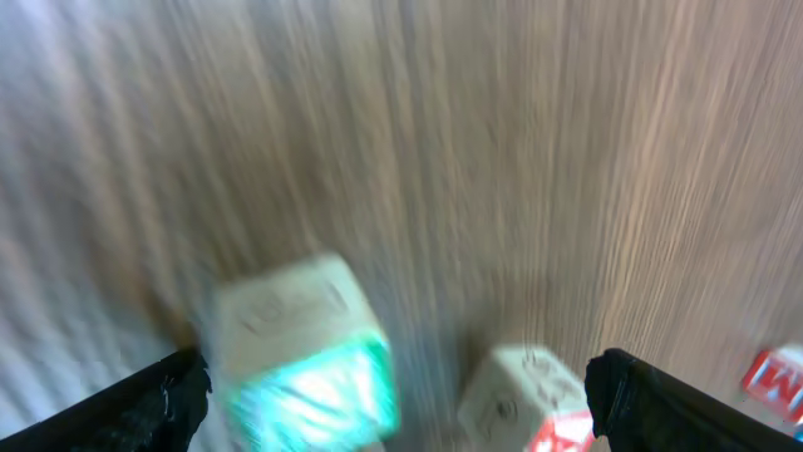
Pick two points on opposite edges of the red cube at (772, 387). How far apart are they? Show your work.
Physical span ≈ 3.7 cm
Edges: (772, 348), (772, 411)
Span in pixels = 411 - 348 = 63 px
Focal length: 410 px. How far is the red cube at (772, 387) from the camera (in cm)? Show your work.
Depth = focal length × physical span / span in pixels = 410 × 3.7 / 63 = 24.1 cm
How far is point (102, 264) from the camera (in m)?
0.080
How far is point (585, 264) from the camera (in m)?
0.140
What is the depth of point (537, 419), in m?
0.115
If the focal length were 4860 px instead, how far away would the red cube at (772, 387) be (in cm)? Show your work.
Depth = focal length × physical span / span in pixels = 4860 × 3.7 / 63 = 285.4 cm
